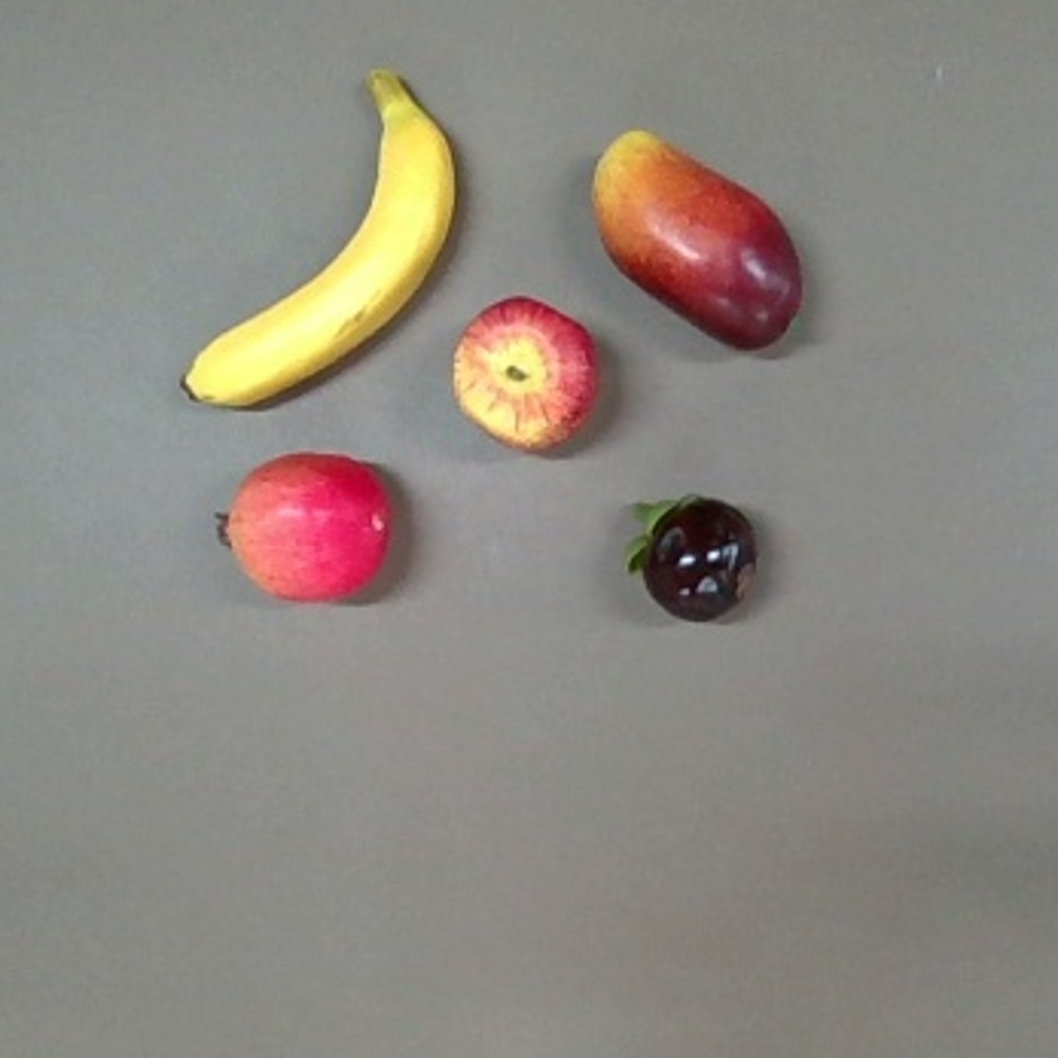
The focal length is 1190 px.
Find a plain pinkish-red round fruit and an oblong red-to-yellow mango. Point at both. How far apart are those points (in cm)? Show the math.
Plain pinkish-red round fruit: at (303, 525), depth: about 57.6 cm
Oblong red-to-yellow mango: at (690, 236), depth: about 55.0 cm
Gap in the image plane: about 22.9 cm
Depth gap = 57.6 - 55.0 = 2.6 cm
Straight-line distance = sqrt(gap in the image plane^2 + depth gap^2) = sqrt(22.9^2 + 2.6^2) = 23.0 cm
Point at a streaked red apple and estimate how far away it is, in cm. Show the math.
Pixel: (529, 358)
Edges: (462, 342), (593, 407)
Size in pixels = sqrt((593 - 462)^2 + (407 - 342)^2) = 146 px
Actual size: about 6.9 cm
Distance from the camera = focal length * actual size / size in pixels = 1190 * 6.9 / 146 = 56.2 cm
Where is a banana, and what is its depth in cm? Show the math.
Pixel: (303, 333)
Edges: (257, 405), (433, 119)
Size in pixels = sqrt((433 - 257)^2 + (405 - 119)^2) = 336 px
Actual size: about 16.8 cm
Distance from the camera = focal length * actual size / size in pixels = 1190 * 16.8 / 336 = 59.5 cm
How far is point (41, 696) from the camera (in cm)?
66.7
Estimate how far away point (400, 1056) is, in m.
0.687
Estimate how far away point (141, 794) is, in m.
0.672
